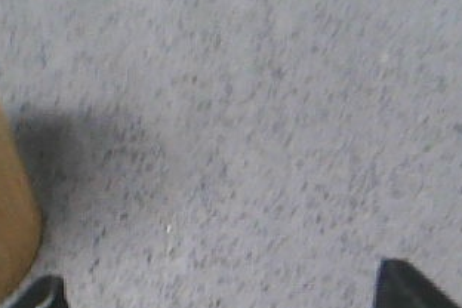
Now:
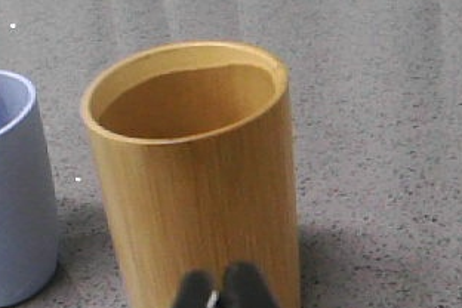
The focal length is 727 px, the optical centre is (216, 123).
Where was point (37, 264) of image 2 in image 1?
out of view
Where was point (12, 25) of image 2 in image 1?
out of view
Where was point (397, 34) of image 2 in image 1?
out of view
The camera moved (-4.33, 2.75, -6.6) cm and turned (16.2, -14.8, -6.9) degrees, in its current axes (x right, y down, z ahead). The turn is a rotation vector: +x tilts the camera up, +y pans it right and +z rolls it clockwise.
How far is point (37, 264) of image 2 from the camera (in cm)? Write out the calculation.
In image 1: out of view, so can't triangulate
Depth by eye ≈ 36.8 cm
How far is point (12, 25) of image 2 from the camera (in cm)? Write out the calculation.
In image 1: out of view, so can't triangulate
Depth by eye ≈ 68.6 cm
